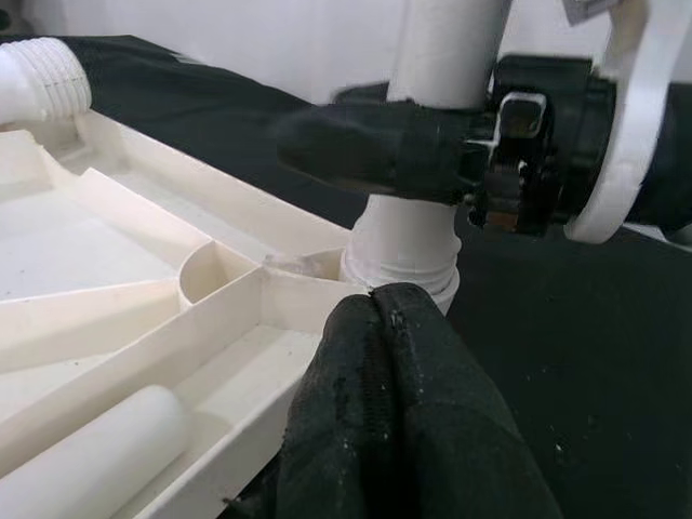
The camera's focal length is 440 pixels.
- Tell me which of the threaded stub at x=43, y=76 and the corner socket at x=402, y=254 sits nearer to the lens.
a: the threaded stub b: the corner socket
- b
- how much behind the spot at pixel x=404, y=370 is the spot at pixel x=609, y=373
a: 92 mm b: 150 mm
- b
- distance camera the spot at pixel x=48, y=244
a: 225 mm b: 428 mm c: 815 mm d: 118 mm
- a
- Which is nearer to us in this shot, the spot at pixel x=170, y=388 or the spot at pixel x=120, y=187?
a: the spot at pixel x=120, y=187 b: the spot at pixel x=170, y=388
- b
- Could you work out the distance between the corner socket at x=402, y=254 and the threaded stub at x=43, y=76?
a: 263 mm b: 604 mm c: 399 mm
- a
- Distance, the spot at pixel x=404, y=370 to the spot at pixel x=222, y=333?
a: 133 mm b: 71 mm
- a
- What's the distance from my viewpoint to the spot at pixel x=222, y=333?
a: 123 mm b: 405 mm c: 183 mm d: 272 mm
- c
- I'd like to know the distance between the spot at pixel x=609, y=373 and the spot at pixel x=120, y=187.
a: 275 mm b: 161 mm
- a
